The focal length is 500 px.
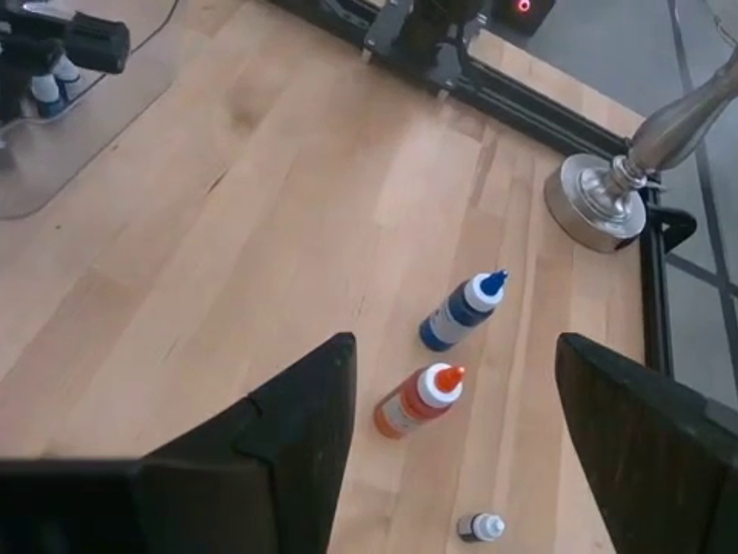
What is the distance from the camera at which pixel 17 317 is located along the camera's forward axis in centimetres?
35.9

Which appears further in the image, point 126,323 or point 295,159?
point 295,159

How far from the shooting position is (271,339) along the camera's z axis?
40.9 cm

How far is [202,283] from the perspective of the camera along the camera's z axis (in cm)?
41.3

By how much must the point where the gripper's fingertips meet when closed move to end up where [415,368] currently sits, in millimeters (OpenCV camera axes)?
(24, 62, 329)

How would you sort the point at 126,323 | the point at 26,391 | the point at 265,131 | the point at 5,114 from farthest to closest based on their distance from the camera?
1. the point at 265,131
2. the point at 5,114
3. the point at 126,323
4. the point at 26,391

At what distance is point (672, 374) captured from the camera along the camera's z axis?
511 millimetres

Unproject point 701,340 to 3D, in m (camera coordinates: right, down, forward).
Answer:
(1.266, 0.243, 1.812)

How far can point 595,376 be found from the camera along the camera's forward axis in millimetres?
83

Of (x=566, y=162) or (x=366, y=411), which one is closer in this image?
(x=366, y=411)

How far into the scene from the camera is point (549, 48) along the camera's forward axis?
2498 millimetres

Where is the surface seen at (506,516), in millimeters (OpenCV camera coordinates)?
(112, 194, 398)

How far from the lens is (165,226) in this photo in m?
0.427

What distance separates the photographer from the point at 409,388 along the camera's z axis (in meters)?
0.345

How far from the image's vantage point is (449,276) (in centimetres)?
49.8

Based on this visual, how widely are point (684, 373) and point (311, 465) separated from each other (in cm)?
200.4

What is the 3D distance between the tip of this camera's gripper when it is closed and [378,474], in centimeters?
30.5

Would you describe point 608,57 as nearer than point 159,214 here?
No

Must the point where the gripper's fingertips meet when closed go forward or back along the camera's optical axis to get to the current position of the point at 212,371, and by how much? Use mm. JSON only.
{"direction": "forward", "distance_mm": 274}

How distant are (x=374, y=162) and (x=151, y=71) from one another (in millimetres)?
237

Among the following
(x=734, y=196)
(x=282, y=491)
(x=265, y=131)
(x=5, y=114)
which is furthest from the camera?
(x=734, y=196)

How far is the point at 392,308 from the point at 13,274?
29.2 cm

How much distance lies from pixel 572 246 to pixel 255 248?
0.367 metres

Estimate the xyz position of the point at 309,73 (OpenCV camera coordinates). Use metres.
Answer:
(-0.067, -0.234, 0.576)

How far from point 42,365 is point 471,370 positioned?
0.332 meters

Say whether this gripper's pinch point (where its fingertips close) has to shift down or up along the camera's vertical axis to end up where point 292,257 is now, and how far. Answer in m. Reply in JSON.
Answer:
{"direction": "up", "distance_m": 0.035}

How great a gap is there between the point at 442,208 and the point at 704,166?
2.570 meters
